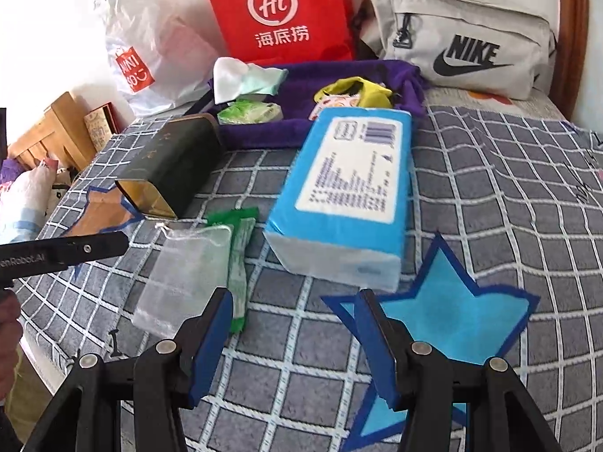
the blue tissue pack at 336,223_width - 86 millimeters
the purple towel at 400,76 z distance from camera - 336 millimeters
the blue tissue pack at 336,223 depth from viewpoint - 166 millimeters
